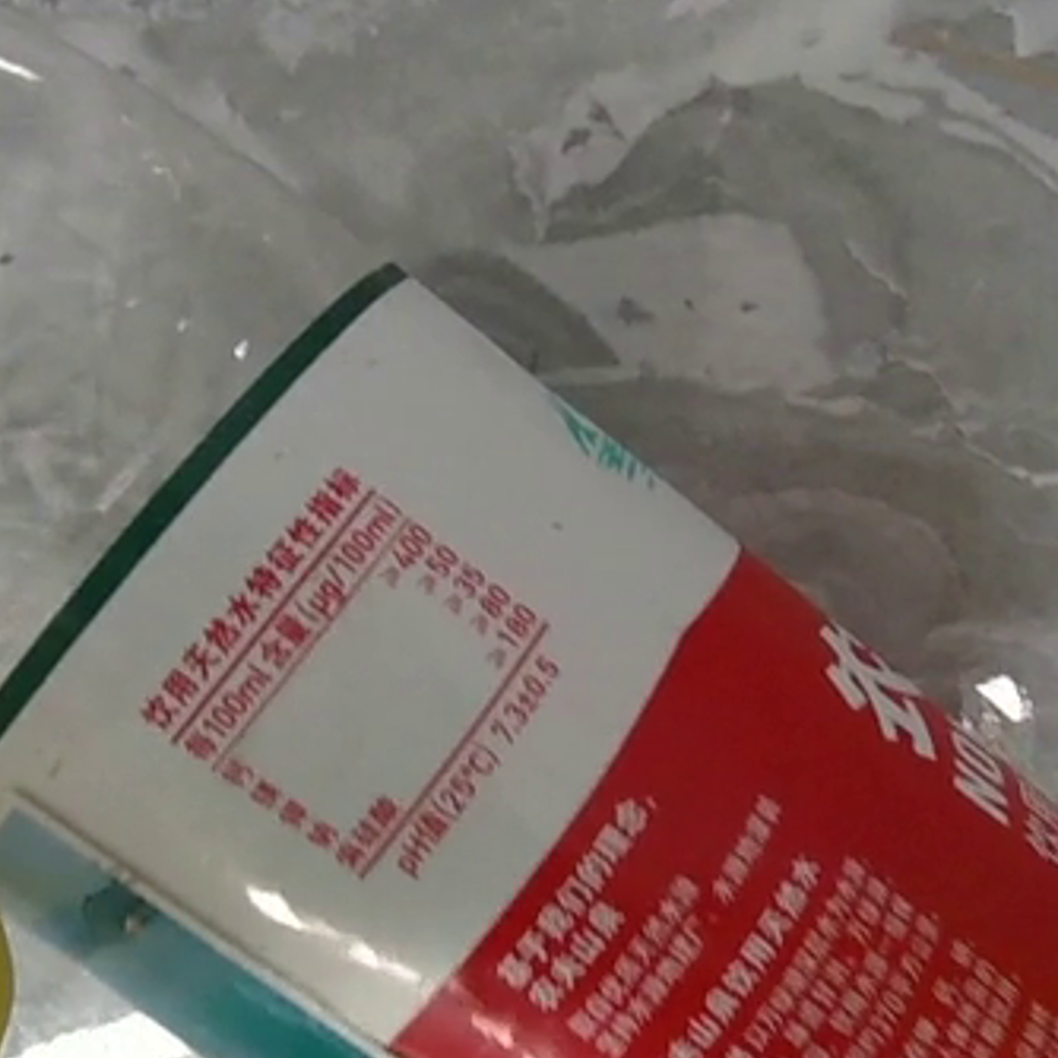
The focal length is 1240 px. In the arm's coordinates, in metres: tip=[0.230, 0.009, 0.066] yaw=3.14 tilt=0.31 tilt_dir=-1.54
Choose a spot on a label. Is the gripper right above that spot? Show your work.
Label: at (422, 761)
Spot straight below the gripper: (607, 913)
Error right in the picture ≈ -0.013 m
Error up in the picture ≈ 0.014 m
Picture right, in the arm's axes = (cos(yaw), sin(yaw)) = (cos(3.14), sin(3.14)) = (-1.000, 0.002)
Picture up, in the arm's axes = (-sin(yaw), cos(yaw)) = (-0.002, -1.000)
Move = error right × picture right + error up × picture up = -0.013 × (-1.000, 0.002) + 0.014 × (-0.002, -1.000) = (0.013, -0.014) m
New position = tip + move = (0.230, 0.009) + (0.013, -0.014) = (0.243, -0.005) m
Length of the move = √(0.013² + (-0.014)²) = 0.019 m
Lined up (within 0.02 m)? 0.019 < 0.02, so yes
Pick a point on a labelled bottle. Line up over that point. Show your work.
Labelled bottle: at (71, 505)
Spot straight below the gripper: (607, 913)
Error right in the picture ≈ -0.062 m
Error up in the picture ≈ 0.024 m
Picture right, in the arm's axes = (cos(yaw), sin(yaw)) = (cos(3.14), sin(3.14)) = (-1.000, 0.002)
Picture up, in the arm's axes = (-sin(yaw), cos(yaw)) = (-0.002, -1.000)
Move = error right × picture right + error up × picture up = -0.062 × (-1.000, 0.002) + 0.024 × (-0.002, -1.000) = (0.062, -0.024) m
New position = tip + move = (0.230, 0.009) + (0.062, -0.024) = (0.292, -0.015) m
Length of the move = √(0.062² + (-0.024)²) = 0.066 m
Lined up before moving (within 0.02 m)? 0.066 ≥ 0.02, so no
